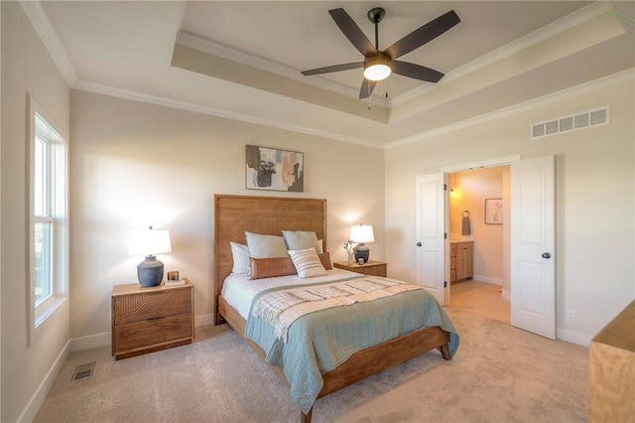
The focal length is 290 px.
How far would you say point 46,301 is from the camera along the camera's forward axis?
2457mm

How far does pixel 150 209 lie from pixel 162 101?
1.26m

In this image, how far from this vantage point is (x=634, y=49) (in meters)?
2.41

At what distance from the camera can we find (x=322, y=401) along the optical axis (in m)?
2.09

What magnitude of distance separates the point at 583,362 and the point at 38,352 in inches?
177

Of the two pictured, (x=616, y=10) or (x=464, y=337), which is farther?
(x=464, y=337)

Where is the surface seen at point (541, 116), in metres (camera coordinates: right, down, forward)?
(2.64, -1.12, 3.38)

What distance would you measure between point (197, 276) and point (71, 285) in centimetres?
118

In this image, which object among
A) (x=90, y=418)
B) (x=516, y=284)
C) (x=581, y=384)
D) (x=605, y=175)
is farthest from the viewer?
(x=516, y=284)

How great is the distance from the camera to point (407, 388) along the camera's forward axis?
7.37 feet

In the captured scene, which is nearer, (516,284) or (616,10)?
(616,10)

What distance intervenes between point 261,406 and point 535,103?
4.22 metres

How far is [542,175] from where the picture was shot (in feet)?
10.8

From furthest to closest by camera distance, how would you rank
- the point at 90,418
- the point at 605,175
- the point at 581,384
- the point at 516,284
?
the point at 516,284 > the point at 605,175 > the point at 581,384 > the point at 90,418

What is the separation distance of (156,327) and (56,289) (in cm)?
96

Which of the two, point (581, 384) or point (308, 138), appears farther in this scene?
point (308, 138)

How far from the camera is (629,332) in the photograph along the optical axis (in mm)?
723

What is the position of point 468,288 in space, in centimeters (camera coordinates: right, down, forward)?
(292, 148, 553)

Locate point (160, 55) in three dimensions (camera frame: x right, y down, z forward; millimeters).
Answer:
(-1362, -1354, 2484)

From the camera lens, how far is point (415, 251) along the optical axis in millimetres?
4840

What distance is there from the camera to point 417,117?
13.0 ft

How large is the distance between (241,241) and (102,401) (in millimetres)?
2008

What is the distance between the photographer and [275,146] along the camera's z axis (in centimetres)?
414
